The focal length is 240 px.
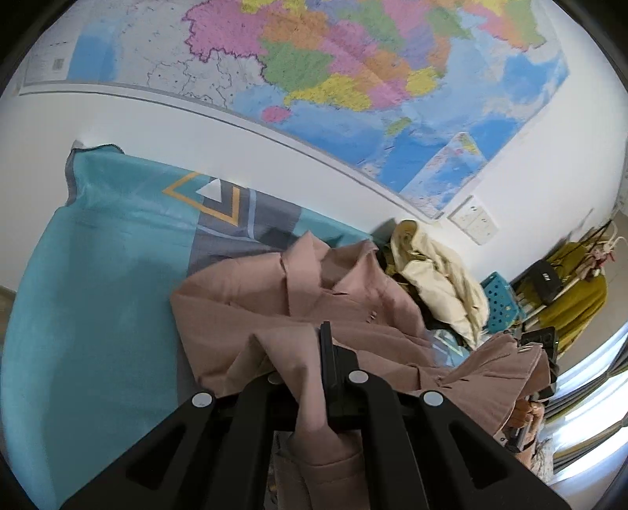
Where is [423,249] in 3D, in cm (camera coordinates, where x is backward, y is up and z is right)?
(-45.4, 4.4, 22.0)

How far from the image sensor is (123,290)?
205 millimetres

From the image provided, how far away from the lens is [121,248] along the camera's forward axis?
227 millimetres

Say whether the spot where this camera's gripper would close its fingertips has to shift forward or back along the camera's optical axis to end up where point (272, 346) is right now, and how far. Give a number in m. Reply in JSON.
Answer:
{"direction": "back", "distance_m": 0.042}

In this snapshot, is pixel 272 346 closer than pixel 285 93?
Yes

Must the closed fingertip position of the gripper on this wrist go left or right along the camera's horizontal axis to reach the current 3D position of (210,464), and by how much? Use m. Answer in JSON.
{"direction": "left", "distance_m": 0.030}

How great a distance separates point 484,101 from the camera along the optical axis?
283 mm

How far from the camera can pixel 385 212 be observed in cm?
47.9

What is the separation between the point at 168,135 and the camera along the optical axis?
277 mm

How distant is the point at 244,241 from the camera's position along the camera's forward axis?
0.356 meters

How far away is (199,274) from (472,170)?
0.549 metres

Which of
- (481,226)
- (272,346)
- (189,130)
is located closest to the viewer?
(272,346)

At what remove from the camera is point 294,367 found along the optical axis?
0.263ft

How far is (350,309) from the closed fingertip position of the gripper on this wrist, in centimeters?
23.6

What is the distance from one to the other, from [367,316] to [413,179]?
27.9 centimetres

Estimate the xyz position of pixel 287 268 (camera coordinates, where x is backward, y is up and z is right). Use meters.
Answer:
(-0.320, 0.003, -0.036)

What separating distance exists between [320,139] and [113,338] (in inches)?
15.01

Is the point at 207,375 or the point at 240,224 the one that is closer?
the point at 207,375

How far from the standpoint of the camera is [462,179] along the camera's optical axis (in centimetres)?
43.6

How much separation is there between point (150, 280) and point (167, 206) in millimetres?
134

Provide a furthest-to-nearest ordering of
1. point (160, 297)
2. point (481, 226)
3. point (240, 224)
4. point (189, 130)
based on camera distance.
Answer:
1. point (481, 226)
2. point (240, 224)
3. point (189, 130)
4. point (160, 297)

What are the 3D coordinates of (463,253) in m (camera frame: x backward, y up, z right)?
(-0.663, 0.056, 0.472)

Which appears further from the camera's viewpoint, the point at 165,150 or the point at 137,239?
the point at 165,150

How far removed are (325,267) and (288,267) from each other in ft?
0.263

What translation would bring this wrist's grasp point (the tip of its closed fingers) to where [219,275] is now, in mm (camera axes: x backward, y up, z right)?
(-120, 30, -102)

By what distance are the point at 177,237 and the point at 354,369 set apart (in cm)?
29.5

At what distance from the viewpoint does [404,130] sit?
339 millimetres
